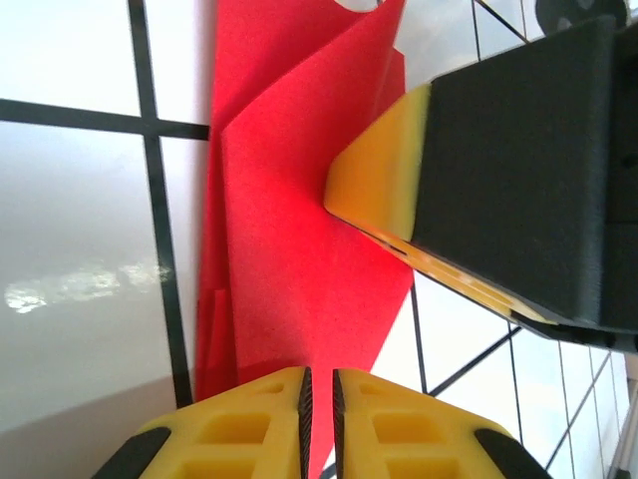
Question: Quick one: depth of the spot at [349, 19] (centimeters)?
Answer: About 14.0 centimeters

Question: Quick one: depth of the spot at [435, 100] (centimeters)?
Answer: About 8.5 centimeters

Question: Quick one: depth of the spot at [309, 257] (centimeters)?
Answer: About 11.5 centimeters

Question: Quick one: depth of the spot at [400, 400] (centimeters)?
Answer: About 7.3 centimeters

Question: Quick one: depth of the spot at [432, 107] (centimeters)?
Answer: About 8.5 centimeters

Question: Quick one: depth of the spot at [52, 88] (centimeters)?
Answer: About 7.5 centimeters

